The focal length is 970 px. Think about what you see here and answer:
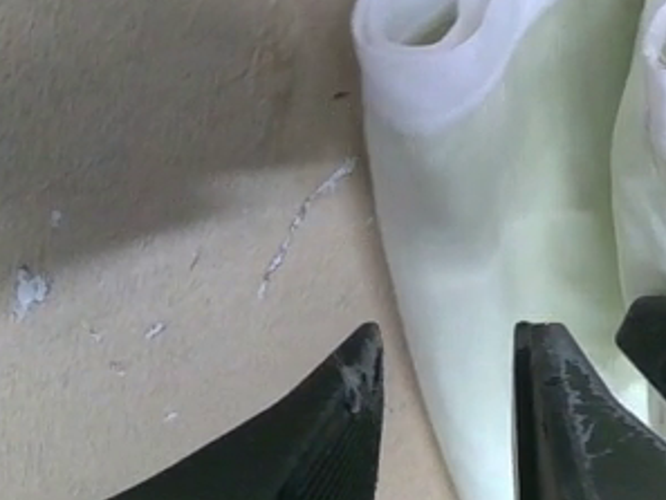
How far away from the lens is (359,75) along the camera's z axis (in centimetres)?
17.0

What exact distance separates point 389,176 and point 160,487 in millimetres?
98

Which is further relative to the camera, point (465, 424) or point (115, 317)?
point (465, 424)

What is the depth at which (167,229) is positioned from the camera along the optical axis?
166 mm

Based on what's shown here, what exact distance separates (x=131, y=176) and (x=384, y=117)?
43 mm

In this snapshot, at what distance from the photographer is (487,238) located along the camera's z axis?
0.641 ft

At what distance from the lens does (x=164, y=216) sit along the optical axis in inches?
6.48

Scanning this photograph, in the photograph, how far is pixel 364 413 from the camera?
11.6cm

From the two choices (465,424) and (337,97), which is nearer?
(337,97)

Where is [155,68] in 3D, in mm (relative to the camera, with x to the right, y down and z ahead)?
(-26, -28, 153)

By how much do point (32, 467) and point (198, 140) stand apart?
62mm

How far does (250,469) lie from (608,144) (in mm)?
133

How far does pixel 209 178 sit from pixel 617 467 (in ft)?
0.31

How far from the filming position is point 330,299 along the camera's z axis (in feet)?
0.62

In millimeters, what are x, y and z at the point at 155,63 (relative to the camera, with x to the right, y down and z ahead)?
(-26, -28, 152)

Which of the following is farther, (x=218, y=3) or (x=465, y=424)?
(x=465, y=424)

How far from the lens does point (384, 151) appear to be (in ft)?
0.58

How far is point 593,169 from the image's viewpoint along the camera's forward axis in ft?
0.66

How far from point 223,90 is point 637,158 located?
7.4cm

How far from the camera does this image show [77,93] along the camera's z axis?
0.488ft

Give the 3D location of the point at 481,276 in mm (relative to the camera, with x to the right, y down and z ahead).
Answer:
(31, 6, 200)
